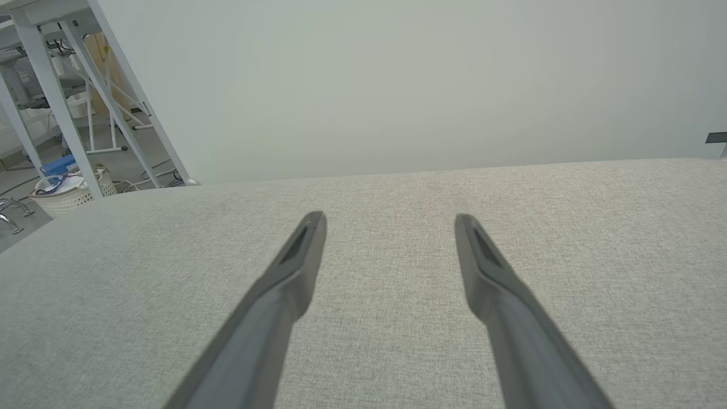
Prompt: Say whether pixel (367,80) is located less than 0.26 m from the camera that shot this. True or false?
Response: false

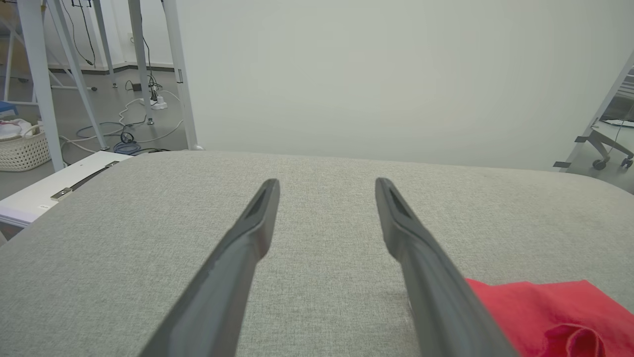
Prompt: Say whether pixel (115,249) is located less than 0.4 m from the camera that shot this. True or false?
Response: true

